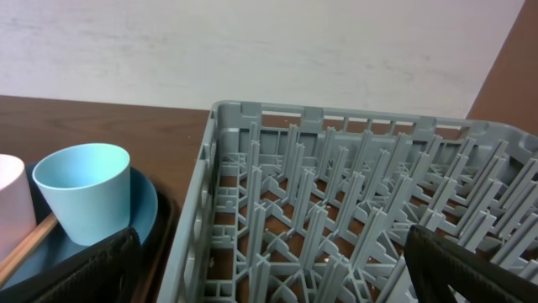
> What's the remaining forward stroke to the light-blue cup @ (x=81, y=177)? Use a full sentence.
Moving straight along its axis, the tool tip reaches the level of the light-blue cup @ (x=81, y=177) after 6.6 inches.
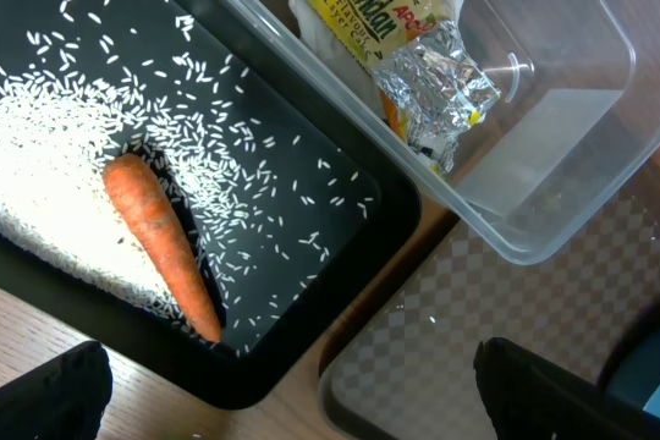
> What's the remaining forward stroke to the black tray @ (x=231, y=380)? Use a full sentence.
Moving straight along its axis, the tool tip reaches the level of the black tray @ (x=231, y=380) after 5.2 inches.
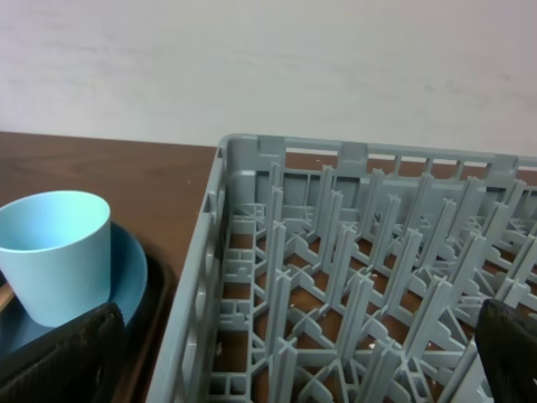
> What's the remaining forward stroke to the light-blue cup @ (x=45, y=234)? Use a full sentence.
Moving straight along its axis, the tool tip reaches the level of the light-blue cup @ (x=45, y=234) after 6.6 inches.
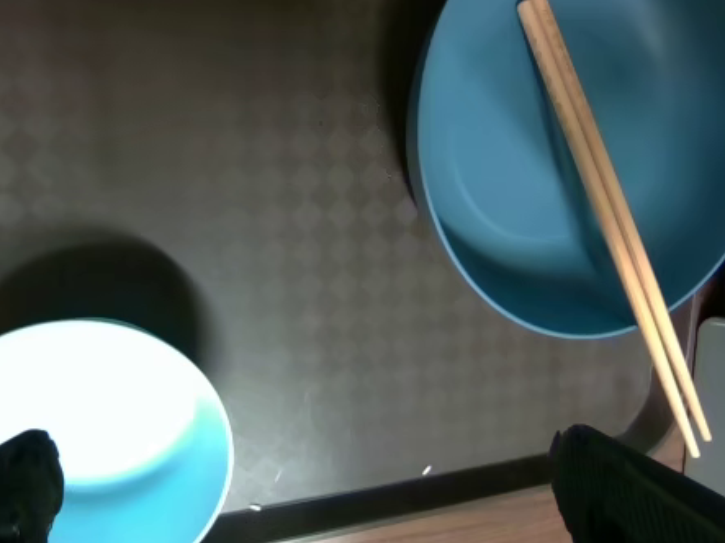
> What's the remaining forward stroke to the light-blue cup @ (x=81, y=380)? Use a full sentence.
Moving straight along its axis, the tool tip reaches the level of the light-blue cup @ (x=81, y=380) after 4.8 inches.
